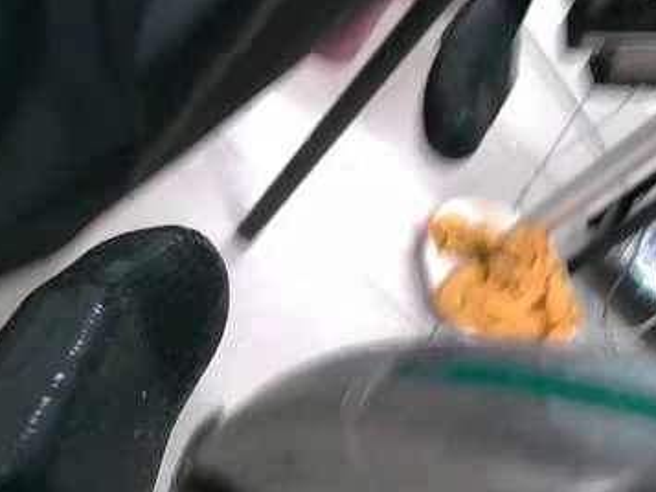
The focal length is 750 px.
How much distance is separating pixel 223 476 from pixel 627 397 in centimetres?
23.3

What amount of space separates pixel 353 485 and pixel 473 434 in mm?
76

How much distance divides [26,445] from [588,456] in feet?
0.791

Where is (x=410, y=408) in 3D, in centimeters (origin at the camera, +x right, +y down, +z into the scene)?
(3.5, 6.8, 31.8)

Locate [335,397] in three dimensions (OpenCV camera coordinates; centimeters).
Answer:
(0.4, 7.1, 35.5)

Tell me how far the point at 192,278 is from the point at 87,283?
20mm

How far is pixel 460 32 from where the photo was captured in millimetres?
233

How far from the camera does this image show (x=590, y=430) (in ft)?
0.878

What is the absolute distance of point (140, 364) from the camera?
0.079 metres

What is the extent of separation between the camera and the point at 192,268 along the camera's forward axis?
0.318 ft

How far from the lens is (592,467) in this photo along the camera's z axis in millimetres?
262

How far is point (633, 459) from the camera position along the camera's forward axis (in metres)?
0.255

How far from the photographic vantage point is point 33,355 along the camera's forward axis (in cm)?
6.9

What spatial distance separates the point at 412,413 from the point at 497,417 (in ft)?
0.128

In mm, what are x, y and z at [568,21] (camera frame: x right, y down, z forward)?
(80, -75, 239)

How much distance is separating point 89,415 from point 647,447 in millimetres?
235

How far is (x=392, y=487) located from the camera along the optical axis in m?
0.329

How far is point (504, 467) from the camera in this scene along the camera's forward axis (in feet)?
0.935
